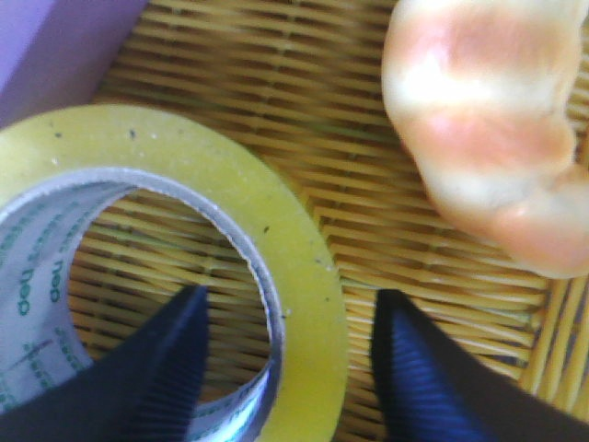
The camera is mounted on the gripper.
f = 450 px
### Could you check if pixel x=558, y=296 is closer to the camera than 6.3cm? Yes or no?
no

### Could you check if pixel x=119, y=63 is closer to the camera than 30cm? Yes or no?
yes

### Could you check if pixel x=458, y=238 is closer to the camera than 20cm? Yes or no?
yes

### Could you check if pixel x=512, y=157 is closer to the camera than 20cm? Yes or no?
yes

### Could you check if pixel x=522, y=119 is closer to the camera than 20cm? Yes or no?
yes

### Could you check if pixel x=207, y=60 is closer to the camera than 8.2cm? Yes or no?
no

